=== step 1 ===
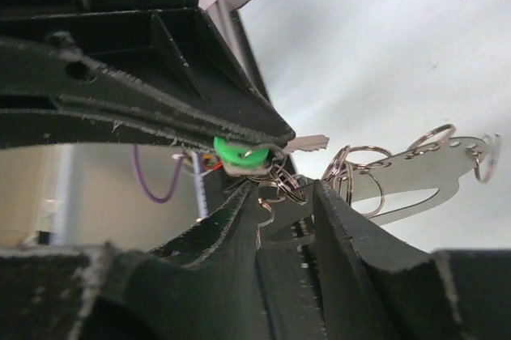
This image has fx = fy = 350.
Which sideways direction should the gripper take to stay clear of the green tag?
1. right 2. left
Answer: 1.
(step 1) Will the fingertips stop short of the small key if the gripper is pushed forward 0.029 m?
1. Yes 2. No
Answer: 2.
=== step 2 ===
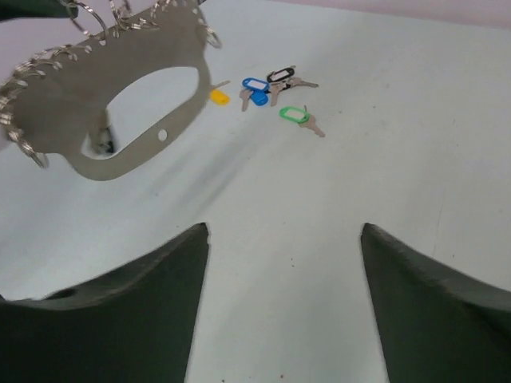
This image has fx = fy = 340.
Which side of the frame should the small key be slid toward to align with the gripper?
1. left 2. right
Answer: 2.
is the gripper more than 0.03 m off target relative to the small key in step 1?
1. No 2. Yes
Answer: 1.
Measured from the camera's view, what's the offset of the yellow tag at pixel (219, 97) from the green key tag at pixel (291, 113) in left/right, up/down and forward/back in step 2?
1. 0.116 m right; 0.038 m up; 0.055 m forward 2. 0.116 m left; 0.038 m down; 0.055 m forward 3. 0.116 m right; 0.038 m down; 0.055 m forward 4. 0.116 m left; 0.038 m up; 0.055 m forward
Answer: 4.
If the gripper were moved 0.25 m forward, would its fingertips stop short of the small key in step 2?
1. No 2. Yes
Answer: 2.
